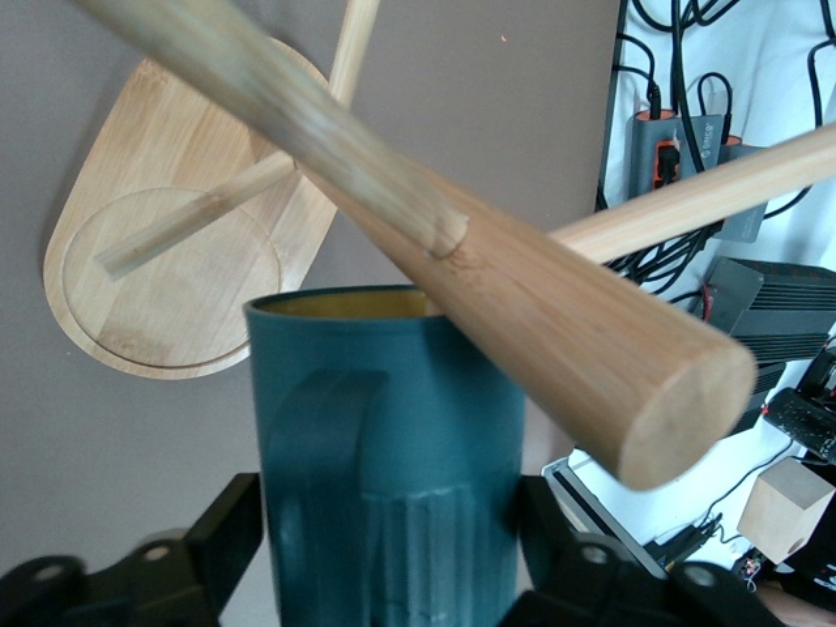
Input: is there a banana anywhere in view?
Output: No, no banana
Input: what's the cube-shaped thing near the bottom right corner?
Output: It's a light wooden block.
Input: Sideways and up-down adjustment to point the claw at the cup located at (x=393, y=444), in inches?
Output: 0.2 inches right; 1.5 inches up
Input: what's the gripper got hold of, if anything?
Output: A teal mug
